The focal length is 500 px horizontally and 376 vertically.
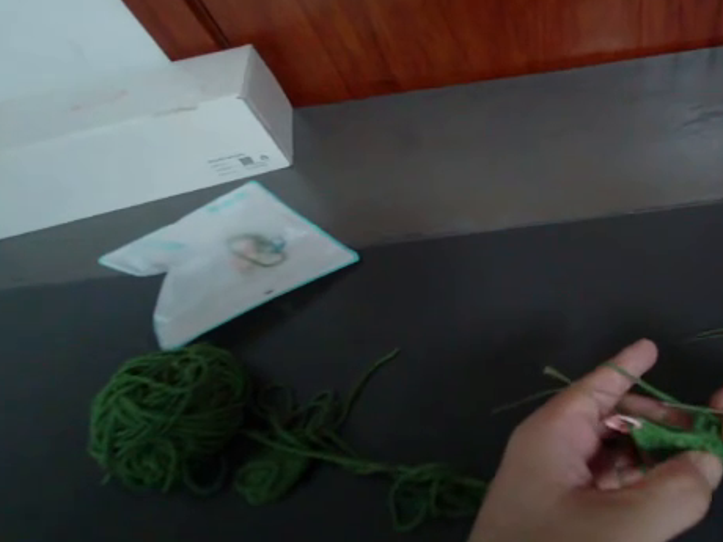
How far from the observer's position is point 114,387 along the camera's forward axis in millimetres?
382

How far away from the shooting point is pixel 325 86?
2.479ft

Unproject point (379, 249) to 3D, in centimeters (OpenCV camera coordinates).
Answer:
(1.7, -2.6, 45.6)

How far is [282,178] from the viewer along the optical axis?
2.044ft

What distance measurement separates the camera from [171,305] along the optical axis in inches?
18.47

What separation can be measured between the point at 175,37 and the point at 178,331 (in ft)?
1.803

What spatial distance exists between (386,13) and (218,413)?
62.5 centimetres

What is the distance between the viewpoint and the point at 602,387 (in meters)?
0.210

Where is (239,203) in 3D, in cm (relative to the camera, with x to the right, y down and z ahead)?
(-11.5, -9.1, 52.5)

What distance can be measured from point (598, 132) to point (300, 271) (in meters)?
0.348

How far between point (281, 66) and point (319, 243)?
1.478 feet

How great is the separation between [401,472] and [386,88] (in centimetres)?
66.6

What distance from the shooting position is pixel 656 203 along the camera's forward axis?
379 mm

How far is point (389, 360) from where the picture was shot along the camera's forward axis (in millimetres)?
364

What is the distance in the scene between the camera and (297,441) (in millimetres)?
344

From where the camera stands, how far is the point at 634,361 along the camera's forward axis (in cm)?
22.4

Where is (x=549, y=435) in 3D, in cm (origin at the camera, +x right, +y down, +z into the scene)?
(7.0, 7.9, 19.7)
